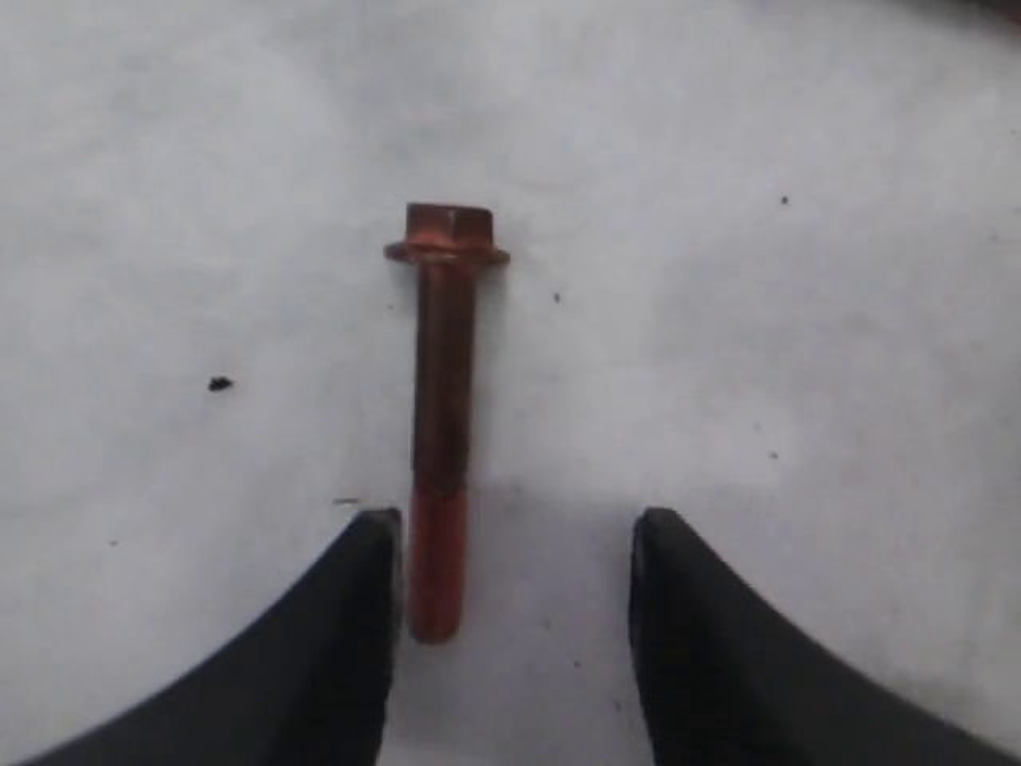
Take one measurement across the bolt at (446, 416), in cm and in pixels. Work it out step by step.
Real size ≈ 7.3 cm
Edges: (446, 205), (446, 639)
Size in the image = 639 − 205 = 434 px
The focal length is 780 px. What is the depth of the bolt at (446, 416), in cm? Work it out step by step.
Distance from the camera = focal length × real size / size in the image = 780 × 7.3 / 434 = 13.1 cm
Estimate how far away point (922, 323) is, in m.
0.130
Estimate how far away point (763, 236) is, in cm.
12.9
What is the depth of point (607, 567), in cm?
13.6
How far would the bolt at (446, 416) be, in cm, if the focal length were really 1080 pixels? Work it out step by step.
Distance from the camera = focal length × real size / size in the image = 1080 × 7.3 / 434 = 18.2 cm
